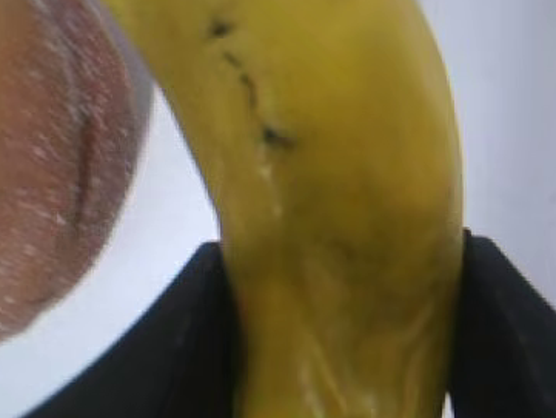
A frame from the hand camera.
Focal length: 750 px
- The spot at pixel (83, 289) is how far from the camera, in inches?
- It's about 10.4 inches away.
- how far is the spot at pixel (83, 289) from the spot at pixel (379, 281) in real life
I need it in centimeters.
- My estimate is 18.3 centimeters.
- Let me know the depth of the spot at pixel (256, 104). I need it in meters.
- 0.092 meters, roughly.
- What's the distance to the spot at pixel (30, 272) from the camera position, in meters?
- It's 0.196 meters away.
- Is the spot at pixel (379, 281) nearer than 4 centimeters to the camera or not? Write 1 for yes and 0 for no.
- 0
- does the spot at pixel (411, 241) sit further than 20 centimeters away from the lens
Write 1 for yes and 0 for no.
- 0
